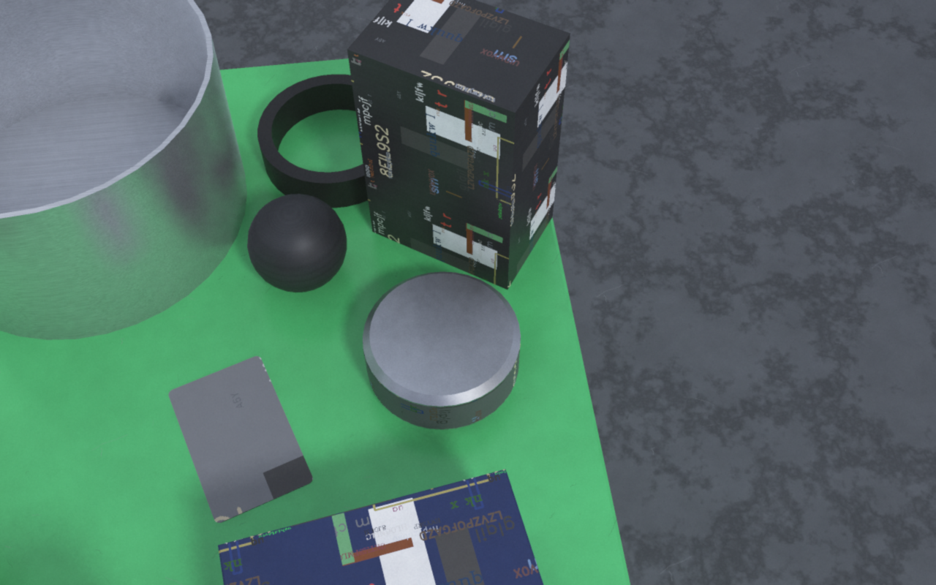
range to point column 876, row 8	173.5 cm
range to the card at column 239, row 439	55.2 cm
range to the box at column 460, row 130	51.3 cm
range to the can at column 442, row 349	54.2 cm
